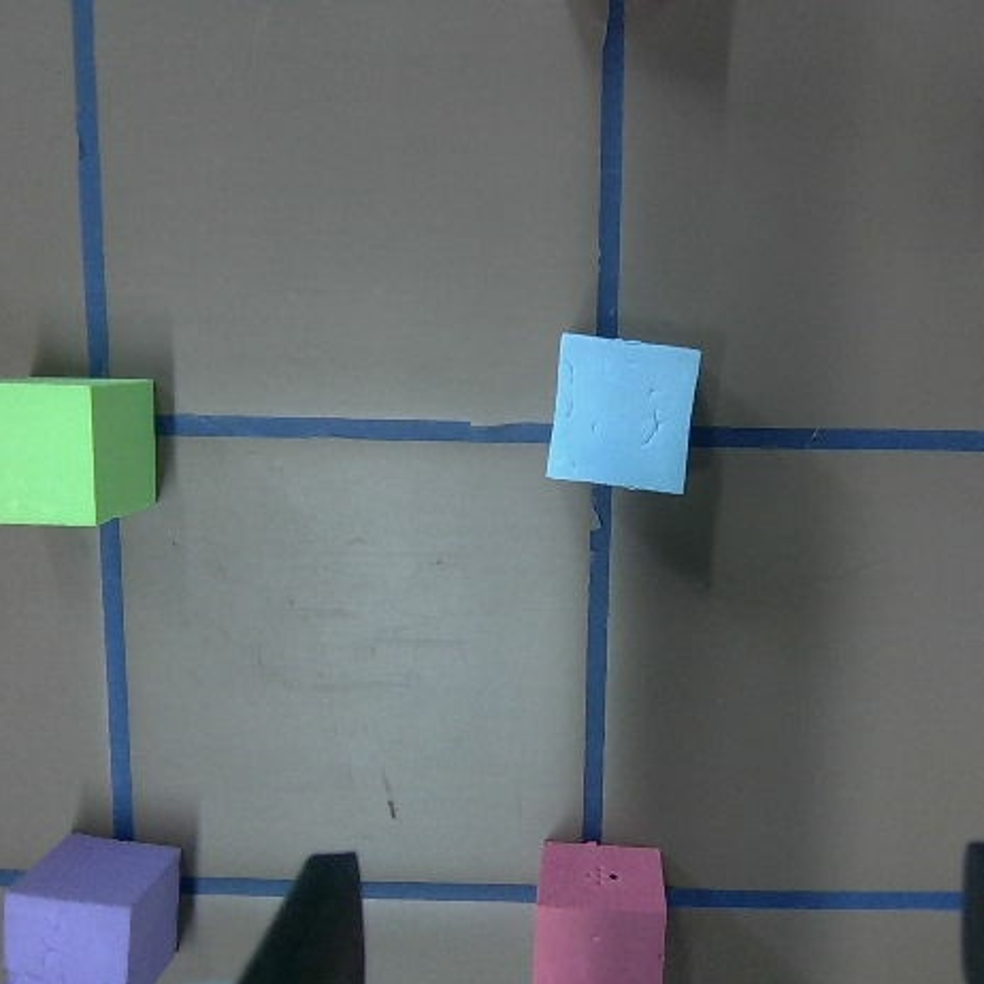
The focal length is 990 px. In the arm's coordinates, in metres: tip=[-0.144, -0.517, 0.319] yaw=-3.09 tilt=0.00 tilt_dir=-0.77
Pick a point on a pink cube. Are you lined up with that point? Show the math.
Pink cube: pixel (603, 899)
Where the gripper would land: (610, 559)
Gap right in the image: about -0.007 m
Gap up in the image: about -0.152 m
Image right, in the arm's axes = (cos(yaw), sin(yaw)) = (cos(-3.09), sin(-3.09)) = (-0.999, -0.052)
Image up, in the arm's axes = (-sin(yaw), cos(yaw)) = (0.052, -0.999)
Move = gap right * image right + gap up * image up = -0.007 * (-0.999, -0.052) + (-0.152) * (0.052, -0.999) = (-0.001, 0.152) m
Goal = tip + move = (-0.144, -0.517) + (-0.001, 0.152) = (-0.145, -0.365) m
Distance to move = sqrt((-0.001)^2 + 0.152^2) = 0.152 m
Lined up (within 0.02 m)? 0.152 >= 0.02, so no
